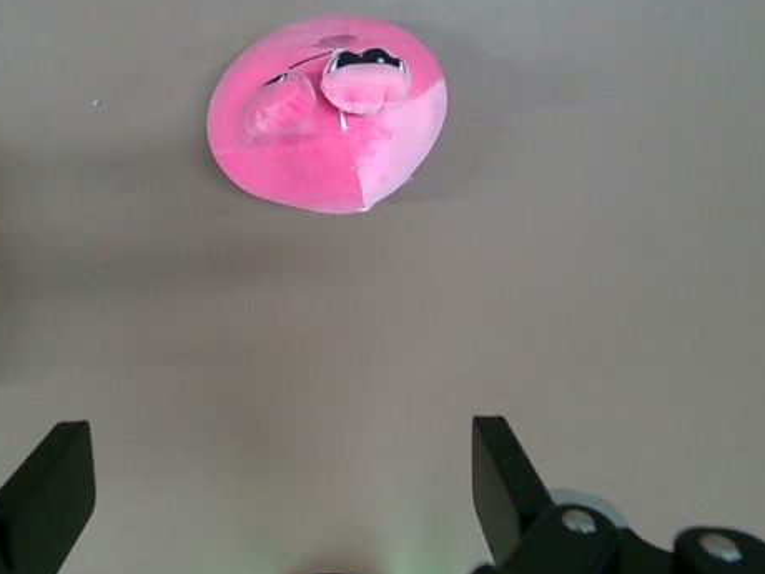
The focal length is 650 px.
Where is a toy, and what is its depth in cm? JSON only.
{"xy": [328, 110], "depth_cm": 42.3}
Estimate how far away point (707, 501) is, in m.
0.657
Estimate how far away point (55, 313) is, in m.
0.633
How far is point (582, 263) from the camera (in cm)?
60.2
